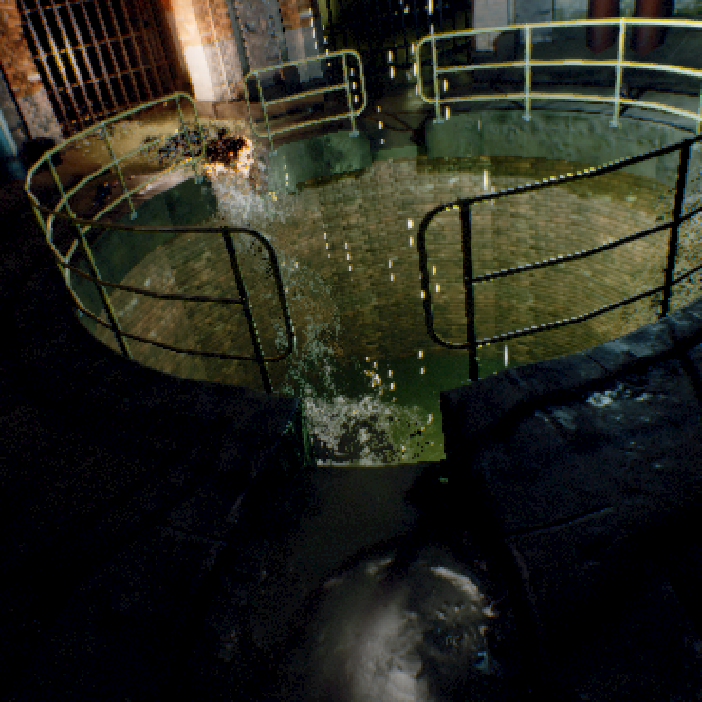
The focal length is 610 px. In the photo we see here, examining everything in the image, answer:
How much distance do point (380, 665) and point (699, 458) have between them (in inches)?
75.5

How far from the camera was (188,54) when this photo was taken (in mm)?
12448

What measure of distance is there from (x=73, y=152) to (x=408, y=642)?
35.5 ft

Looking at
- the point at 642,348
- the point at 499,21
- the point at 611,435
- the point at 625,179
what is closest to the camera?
the point at 611,435

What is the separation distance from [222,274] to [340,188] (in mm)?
2666

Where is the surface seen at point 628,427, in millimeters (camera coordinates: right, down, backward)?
(1540, 421, -3479)

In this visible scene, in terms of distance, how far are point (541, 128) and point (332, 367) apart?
6180 mm

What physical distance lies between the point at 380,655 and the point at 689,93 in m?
9.14

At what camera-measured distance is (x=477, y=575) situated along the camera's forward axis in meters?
3.09

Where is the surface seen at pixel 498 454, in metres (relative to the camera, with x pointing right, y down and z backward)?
(0.83, 0.58, -3.53)

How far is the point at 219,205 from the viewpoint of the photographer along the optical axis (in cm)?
1000

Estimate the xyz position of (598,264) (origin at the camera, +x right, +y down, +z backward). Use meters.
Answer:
(4.02, -1.43, -10.06)

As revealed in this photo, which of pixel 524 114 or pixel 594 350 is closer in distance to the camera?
pixel 594 350

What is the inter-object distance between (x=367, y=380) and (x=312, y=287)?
2.69 m

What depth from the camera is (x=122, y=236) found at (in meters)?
8.08

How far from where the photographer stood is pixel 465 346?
3.94m

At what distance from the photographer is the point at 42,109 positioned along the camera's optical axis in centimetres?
1047

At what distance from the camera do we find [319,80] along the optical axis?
42.2 feet

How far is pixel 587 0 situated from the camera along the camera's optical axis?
1110 centimetres

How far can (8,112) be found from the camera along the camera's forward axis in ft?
32.1

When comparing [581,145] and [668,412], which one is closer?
[668,412]

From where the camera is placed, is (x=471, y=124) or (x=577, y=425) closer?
(x=577, y=425)

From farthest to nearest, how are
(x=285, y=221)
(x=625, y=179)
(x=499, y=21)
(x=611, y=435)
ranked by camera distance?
(x=499, y=21) > (x=285, y=221) > (x=625, y=179) > (x=611, y=435)
